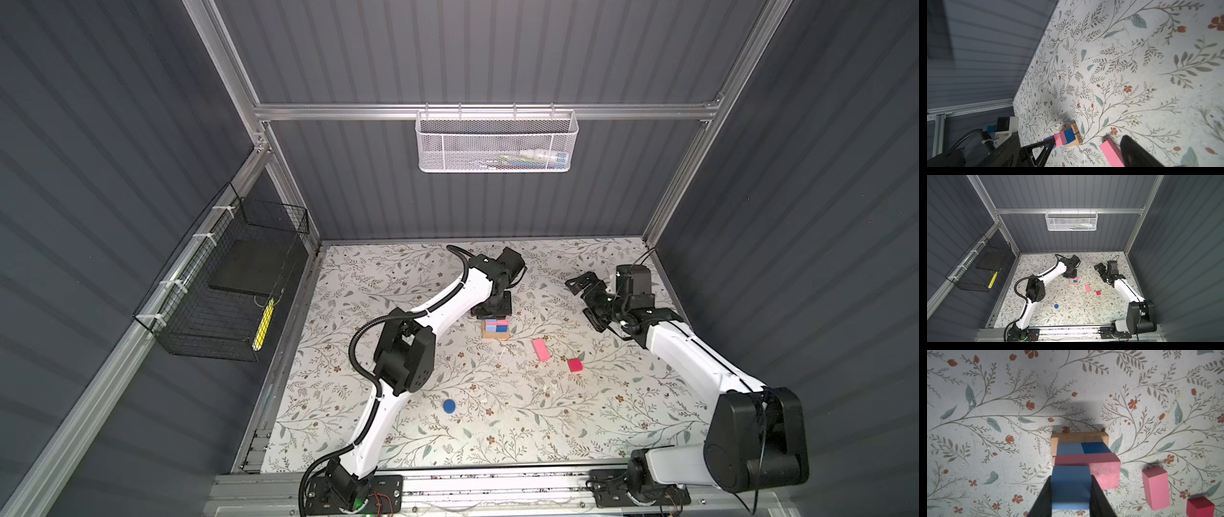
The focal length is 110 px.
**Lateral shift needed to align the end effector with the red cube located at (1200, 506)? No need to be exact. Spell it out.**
Right: two hundred thirteen millimetres.

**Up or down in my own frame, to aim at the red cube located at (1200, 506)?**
Down.

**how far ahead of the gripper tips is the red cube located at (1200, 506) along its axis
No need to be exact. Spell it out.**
Thirty-six millimetres.

